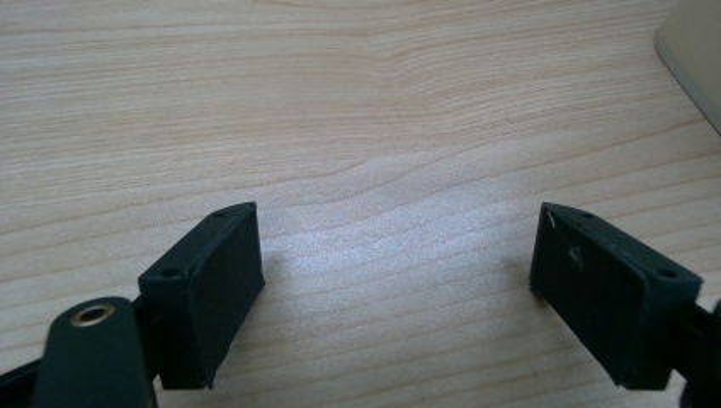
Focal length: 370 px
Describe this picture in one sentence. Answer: Two dark gripper fingers are spread apart over a bare, pale wood-grain surface, with the corner of a beige object just visible at the top right.
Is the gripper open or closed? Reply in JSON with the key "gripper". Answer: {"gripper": "open"}
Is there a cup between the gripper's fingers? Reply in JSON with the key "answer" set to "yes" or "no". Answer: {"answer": "no"}
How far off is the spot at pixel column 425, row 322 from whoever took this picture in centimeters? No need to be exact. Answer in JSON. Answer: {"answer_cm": 10}
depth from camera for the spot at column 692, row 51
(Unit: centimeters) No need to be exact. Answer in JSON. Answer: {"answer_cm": 14}
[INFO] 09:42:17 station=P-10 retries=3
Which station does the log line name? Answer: Station P-10
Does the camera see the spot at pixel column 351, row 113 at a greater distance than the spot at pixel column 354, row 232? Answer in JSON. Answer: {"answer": true}
